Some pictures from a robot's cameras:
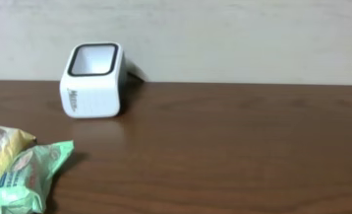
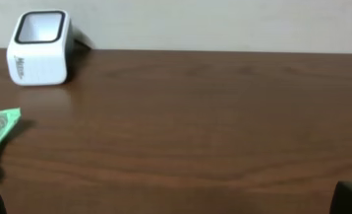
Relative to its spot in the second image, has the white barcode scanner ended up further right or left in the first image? right
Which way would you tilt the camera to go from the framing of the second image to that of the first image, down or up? up
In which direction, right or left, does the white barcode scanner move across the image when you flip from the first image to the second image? left
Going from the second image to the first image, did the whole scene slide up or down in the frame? down
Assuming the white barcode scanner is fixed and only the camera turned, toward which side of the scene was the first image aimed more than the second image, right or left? left
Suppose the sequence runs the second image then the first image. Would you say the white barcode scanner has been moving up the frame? no
